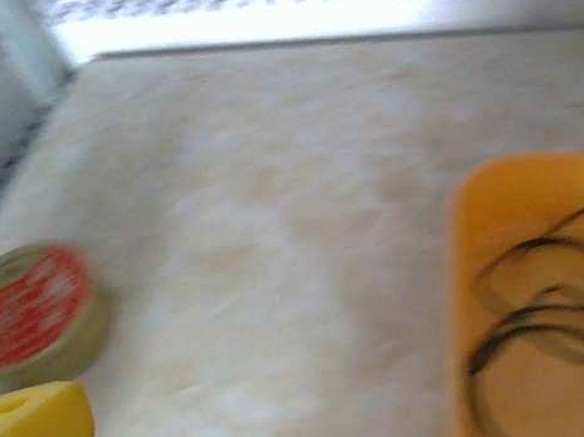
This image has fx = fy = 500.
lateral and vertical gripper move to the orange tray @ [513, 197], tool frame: 11.7 centimeters right / 5.3 centimeters down
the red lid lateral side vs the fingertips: left
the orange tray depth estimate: 32.8 centimeters
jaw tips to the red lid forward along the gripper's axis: 19.2 centimeters
